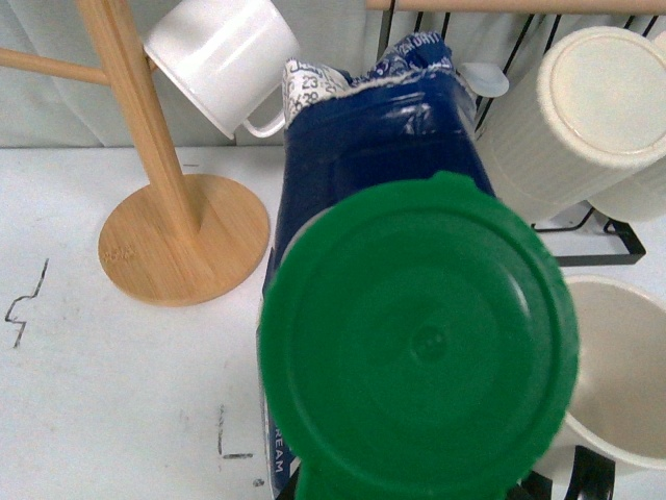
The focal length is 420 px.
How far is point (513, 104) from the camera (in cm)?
21.8
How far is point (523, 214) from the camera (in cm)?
26.4
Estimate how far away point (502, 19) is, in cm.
28.4
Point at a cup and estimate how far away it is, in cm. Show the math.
Pixel: (581, 124)
Endpoints: (545, 55), (612, 183)
Apparent size = √((612 - 545)² + (183 - 55)²) = 144 px
Physical size ≈ 7.2 cm
Depth = focal length × physical size / apparent size = 420 × 7.2 / 144 = 21.0 cm
